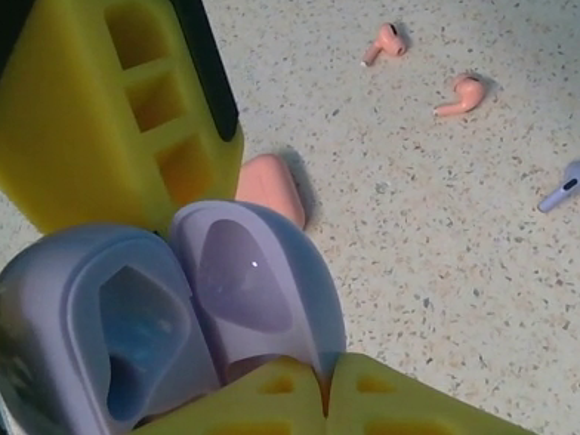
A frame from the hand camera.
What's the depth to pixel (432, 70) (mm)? The depth is 352 mm.
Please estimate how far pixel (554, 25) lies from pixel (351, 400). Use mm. Just about 322 mm.
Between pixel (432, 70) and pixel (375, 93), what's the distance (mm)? It's about 39 mm.
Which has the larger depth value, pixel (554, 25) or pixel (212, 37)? Pixel (554, 25) is further.
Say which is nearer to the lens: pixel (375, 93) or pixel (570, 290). It looks like pixel (570, 290) is nearer.
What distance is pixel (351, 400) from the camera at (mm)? Pixel (351, 400) sits about 76 mm away.
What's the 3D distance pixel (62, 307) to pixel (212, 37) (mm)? I'd say 54 mm.
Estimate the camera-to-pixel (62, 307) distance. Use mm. The depth is 84 mm.
